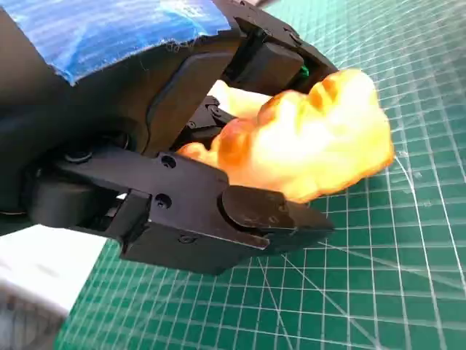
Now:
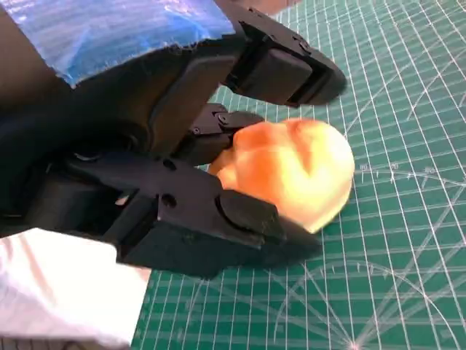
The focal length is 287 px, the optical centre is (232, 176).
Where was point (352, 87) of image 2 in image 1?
hidden
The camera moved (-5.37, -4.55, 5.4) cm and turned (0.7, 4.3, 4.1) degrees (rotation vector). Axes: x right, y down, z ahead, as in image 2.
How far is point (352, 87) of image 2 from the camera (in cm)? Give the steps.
In image 1: hidden, so can't triangulate
Estimated depth ≈ 19.8 cm
